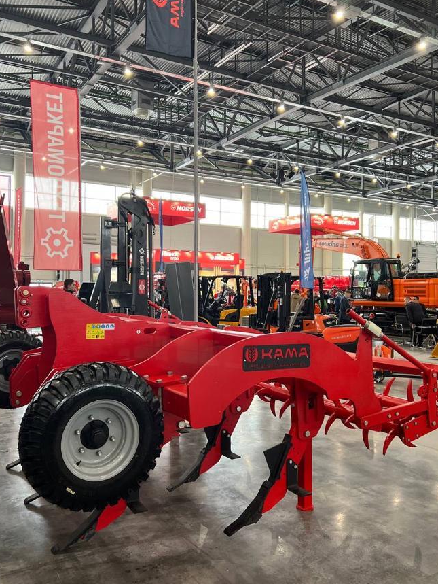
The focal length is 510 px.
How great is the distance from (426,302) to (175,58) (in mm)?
9843

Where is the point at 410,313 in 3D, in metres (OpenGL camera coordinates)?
(5.09, -0.55, -13.62)

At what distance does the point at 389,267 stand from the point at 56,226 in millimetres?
11586

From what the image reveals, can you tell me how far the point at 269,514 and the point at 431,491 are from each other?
138cm

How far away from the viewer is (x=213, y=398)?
2893 mm

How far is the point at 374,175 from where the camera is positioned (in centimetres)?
2772

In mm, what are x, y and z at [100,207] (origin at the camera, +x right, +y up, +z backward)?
(-6120, 4363, -26019)

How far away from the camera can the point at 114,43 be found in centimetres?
1197

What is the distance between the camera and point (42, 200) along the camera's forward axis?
313 inches

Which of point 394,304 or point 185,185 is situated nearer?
point 394,304

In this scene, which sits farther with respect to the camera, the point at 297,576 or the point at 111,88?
the point at 111,88

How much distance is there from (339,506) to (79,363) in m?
2.12

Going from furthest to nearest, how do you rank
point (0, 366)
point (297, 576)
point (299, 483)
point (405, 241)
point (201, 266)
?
point (405, 241)
point (201, 266)
point (0, 366)
point (299, 483)
point (297, 576)

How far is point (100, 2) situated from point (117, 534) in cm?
1167

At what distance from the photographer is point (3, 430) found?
5.70m

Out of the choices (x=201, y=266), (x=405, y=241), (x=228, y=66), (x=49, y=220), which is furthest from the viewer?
(x=405, y=241)

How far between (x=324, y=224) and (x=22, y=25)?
48.1ft

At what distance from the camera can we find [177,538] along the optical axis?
3.21 m

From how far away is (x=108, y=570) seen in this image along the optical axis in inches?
111

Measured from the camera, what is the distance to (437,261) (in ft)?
116

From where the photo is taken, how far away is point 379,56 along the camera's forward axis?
14.2 metres

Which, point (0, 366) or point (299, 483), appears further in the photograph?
point (0, 366)

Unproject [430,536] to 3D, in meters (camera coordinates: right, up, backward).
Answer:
(1.34, -1.55, -3.30)
